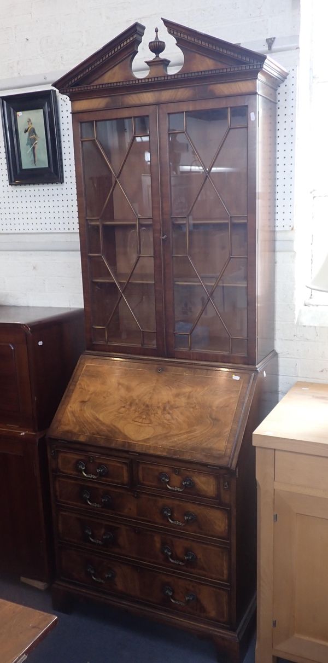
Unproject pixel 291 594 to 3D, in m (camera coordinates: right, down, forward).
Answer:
(0.46, 0.95, 2.08)

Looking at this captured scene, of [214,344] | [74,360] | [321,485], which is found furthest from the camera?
[74,360]

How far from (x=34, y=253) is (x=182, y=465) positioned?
5.07ft

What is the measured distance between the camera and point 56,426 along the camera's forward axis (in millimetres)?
2451

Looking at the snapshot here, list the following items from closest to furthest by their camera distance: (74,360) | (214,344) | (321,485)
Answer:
(321,485)
(214,344)
(74,360)

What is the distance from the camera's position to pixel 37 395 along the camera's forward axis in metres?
2.59

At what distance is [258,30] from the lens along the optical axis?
2404 mm

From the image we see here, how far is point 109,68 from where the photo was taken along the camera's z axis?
7.45 ft

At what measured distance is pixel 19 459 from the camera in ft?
8.69

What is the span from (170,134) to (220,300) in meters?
0.67

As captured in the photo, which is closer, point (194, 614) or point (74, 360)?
point (194, 614)

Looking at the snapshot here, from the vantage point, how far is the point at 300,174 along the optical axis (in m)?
2.47

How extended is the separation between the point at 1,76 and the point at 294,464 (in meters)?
2.46

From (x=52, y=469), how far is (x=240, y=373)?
3.03ft

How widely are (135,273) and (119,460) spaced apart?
0.78 meters

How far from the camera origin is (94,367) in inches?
100

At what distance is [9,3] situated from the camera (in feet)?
9.62

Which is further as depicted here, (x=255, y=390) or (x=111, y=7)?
(x=111, y=7)

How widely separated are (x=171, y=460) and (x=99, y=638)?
890 mm

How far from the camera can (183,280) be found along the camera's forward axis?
7.74 ft

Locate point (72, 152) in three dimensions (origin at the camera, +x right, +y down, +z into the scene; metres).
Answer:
(-0.46, -0.90, 2.89)

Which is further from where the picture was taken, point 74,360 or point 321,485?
point 74,360

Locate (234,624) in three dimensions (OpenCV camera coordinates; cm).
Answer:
(27, 111, 219)
